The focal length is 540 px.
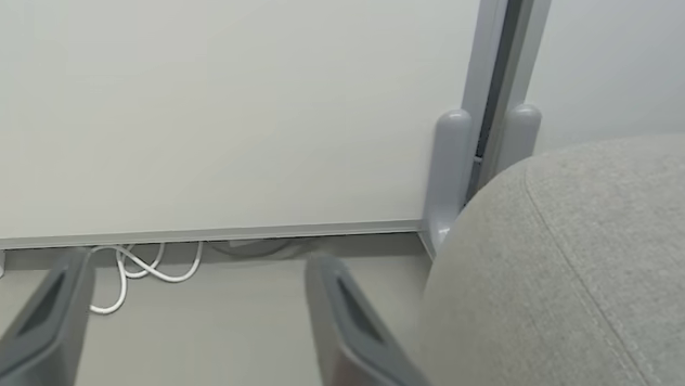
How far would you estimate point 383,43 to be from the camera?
2.083ft

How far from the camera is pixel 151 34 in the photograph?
1.900ft

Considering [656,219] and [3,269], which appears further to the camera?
[3,269]

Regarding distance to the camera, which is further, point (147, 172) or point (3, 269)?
point (3, 269)

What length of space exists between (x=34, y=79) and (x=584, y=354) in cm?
60.5

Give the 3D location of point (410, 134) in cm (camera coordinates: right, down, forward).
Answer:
(7.8, -7.1, 70.5)

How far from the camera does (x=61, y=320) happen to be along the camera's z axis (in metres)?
0.076

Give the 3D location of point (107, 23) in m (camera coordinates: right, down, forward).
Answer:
(-0.259, -0.193, 0.564)

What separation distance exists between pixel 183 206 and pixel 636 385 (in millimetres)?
576

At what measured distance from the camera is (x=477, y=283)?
0.370 metres

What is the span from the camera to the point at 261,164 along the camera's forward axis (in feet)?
2.274

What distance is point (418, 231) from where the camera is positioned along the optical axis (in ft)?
2.614

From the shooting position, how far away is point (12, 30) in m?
0.546

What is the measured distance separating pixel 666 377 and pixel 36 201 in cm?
70.0

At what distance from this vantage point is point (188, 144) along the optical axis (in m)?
0.660

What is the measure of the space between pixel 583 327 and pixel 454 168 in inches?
18.18

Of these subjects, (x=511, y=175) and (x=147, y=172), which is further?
(x=147, y=172)

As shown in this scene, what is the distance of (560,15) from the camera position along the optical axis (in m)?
0.651

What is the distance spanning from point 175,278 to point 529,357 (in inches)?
22.42

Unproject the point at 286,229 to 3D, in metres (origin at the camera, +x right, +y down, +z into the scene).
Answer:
(-0.079, 0.051, 0.757)

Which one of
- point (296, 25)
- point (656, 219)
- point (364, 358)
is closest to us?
point (364, 358)

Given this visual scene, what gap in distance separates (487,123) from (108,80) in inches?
18.27

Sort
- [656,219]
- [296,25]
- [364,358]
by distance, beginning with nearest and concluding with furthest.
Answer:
[364,358]
[656,219]
[296,25]
